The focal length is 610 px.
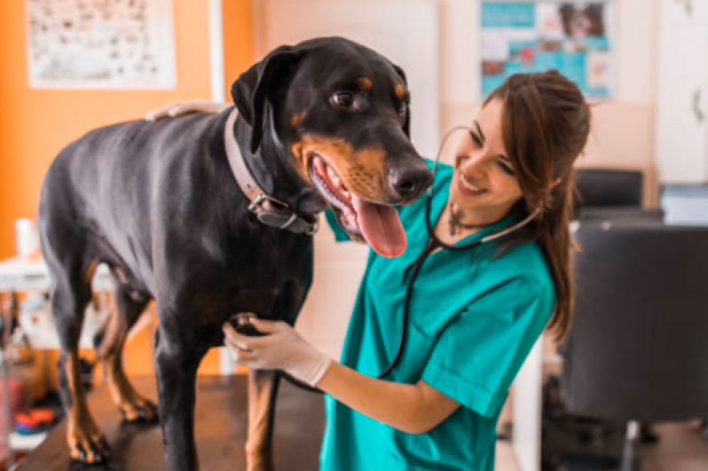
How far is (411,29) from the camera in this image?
2145mm

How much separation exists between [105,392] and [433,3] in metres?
3.08

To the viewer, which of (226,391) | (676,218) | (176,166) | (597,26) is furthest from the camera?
(597,26)

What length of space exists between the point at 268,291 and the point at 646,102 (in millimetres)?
3966

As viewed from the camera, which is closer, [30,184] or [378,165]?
[378,165]

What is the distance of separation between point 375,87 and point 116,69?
0.74 m

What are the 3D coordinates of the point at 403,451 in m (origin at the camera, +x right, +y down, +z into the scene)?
(0.09, 0.40, 1.14)

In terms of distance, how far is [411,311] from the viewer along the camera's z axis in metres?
1.14

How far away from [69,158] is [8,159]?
0.51 meters

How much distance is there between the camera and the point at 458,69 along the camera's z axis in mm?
3967

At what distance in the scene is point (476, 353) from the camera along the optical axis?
3.46 ft

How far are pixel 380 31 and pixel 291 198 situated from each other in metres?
0.82

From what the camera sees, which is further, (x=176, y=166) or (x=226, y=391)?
(x=226, y=391)

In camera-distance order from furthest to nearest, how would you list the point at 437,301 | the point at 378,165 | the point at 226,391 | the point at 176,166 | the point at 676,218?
the point at 676,218, the point at 226,391, the point at 437,301, the point at 176,166, the point at 378,165

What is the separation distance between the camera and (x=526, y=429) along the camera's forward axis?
8.47 ft

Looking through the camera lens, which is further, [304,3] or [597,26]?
[597,26]

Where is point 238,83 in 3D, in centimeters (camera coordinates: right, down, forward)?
(-13, -17, 70)

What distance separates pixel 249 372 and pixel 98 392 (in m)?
0.64

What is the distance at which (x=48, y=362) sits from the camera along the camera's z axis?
2842 millimetres

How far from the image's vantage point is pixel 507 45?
158 inches

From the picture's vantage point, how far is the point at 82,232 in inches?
42.9

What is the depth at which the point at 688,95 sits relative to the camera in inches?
148

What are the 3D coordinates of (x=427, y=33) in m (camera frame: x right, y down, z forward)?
(0.35, -0.97, 2.92)
